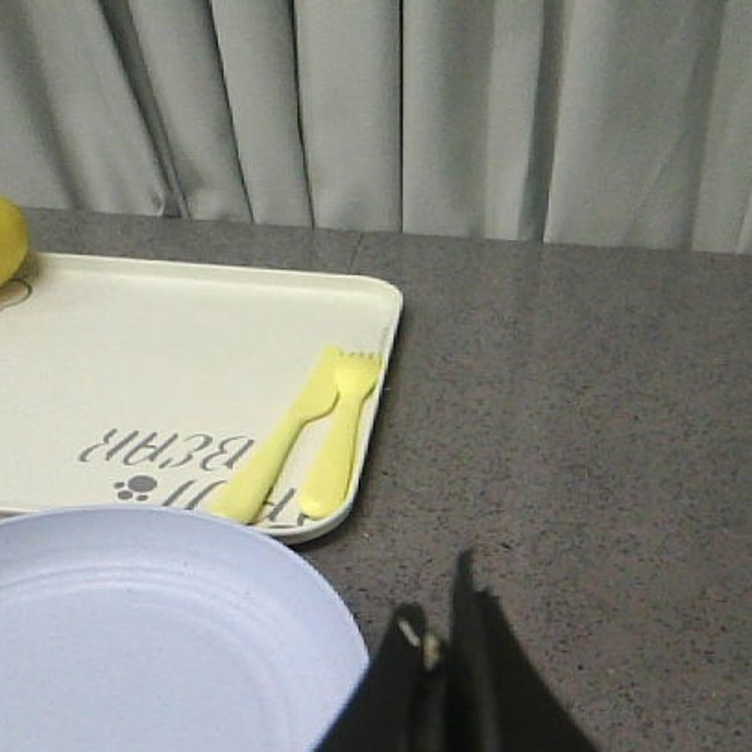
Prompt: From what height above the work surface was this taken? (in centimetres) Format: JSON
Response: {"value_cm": 28.6}

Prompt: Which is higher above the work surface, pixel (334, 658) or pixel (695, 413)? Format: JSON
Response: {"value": "pixel (334, 658)"}

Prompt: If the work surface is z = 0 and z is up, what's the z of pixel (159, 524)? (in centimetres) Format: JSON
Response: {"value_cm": 2.6}

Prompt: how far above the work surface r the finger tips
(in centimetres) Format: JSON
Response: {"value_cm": 19.4}

